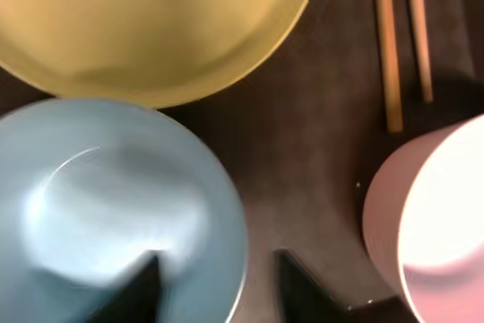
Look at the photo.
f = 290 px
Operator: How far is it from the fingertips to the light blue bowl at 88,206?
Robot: About 8.6 cm from the light blue bowl at 88,206.
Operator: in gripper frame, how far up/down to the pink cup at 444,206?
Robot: The TCP, moving up or down in the gripper's own frame to center on the pink cup at 444,206, needs to go 2.7 cm down.
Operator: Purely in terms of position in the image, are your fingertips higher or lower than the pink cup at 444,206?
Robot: The fingertips are lower in the image.
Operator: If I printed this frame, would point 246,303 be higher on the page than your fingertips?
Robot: No.
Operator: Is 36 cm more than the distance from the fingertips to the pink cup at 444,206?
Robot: yes
